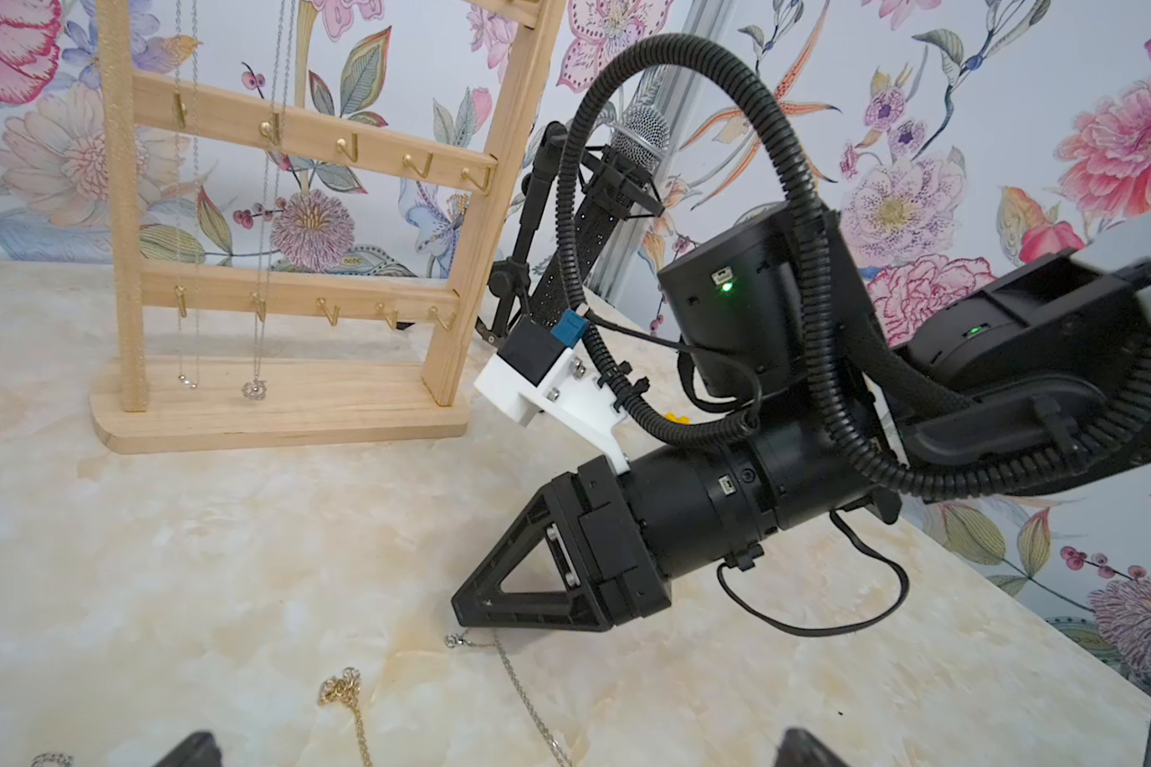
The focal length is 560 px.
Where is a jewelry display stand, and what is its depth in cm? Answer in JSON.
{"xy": [280, 414], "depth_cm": 37.9}
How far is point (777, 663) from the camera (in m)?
0.35
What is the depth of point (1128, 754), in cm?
38.2
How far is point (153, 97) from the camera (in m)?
0.27
